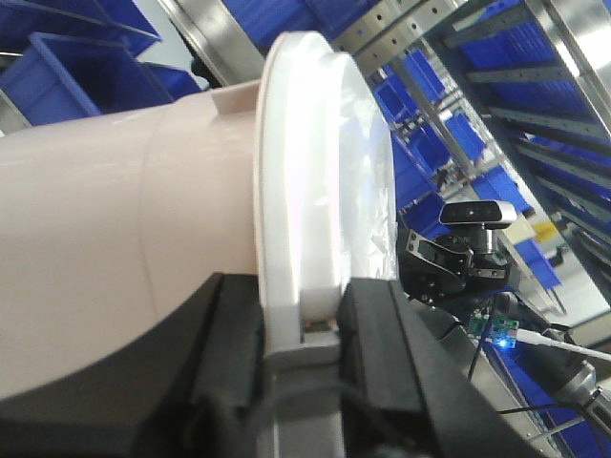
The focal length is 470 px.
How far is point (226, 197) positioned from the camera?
0.366ft

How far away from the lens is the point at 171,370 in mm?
70

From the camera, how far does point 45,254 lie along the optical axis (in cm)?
12.3

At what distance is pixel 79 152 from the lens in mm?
132

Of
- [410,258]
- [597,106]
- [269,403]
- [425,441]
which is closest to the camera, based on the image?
[425,441]

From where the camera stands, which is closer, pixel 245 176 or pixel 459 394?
pixel 459 394

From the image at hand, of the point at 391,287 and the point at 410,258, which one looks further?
the point at 410,258

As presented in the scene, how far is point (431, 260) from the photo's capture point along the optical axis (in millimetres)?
440

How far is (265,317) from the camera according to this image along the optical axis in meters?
0.09

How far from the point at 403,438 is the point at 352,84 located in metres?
0.10

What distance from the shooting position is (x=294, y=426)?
10.3 cm

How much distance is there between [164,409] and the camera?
0.204 feet

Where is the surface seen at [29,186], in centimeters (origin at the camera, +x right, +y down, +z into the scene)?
(-7.2, -0.6, 13.0)

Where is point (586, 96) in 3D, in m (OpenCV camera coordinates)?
(0.527, -0.199, 0.859)

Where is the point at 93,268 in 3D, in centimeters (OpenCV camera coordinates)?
(-5.1, 1.6, 12.0)

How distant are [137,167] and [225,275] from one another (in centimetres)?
4.0

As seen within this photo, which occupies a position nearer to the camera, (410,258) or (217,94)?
(217,94)

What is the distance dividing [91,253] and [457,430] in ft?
0.31

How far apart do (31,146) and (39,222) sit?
3.4 centimetres

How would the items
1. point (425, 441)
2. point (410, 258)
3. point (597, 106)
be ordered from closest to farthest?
point (425, 441) → point (410, 258) → point (597, 106)

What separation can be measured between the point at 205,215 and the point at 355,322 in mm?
44

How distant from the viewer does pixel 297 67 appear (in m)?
0.12
